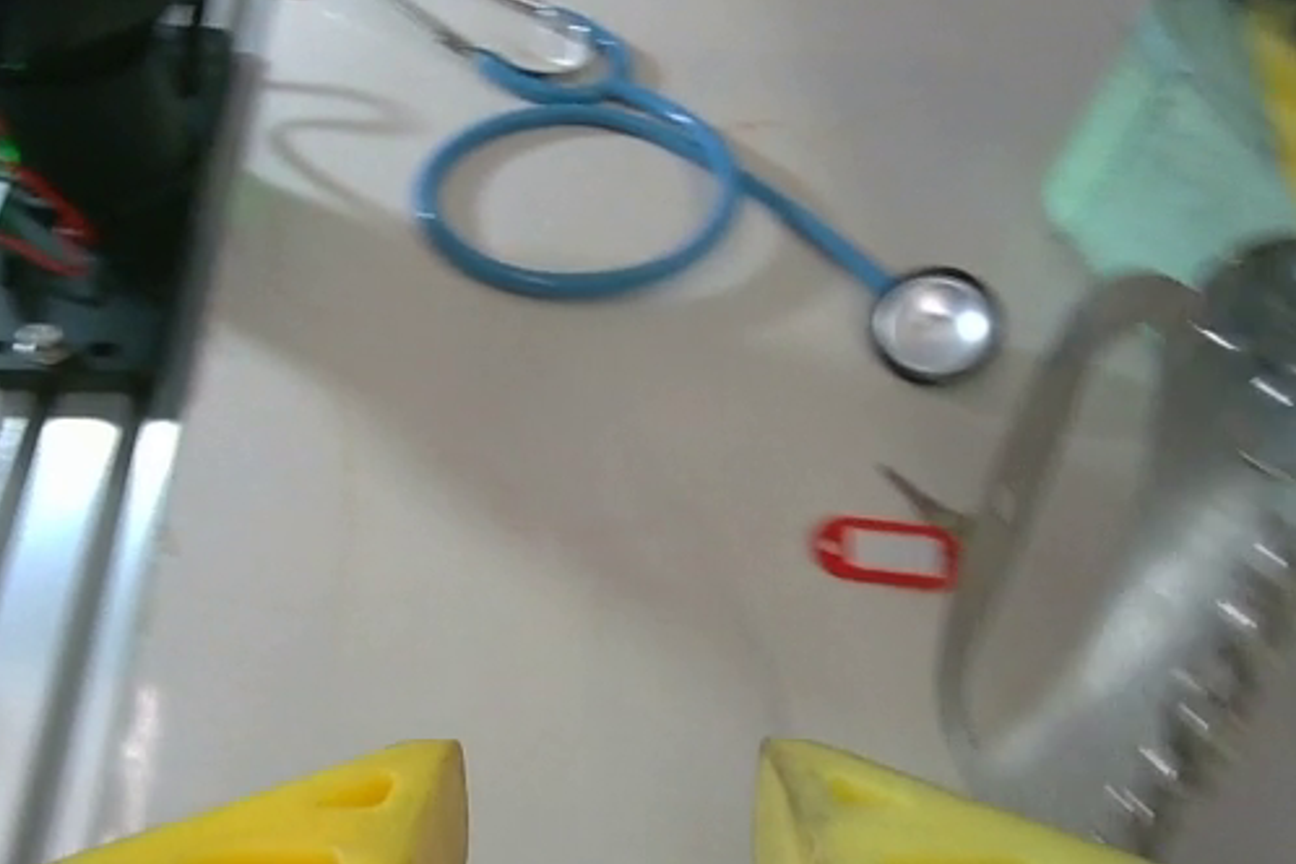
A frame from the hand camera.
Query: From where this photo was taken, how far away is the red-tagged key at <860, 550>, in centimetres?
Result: Somewhere near 32.8 cm.
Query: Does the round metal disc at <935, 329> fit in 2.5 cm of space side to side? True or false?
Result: false
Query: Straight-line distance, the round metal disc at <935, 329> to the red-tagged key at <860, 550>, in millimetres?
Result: It's about 99 mm.
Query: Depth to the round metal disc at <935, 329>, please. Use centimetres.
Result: Around 37.6 cm.
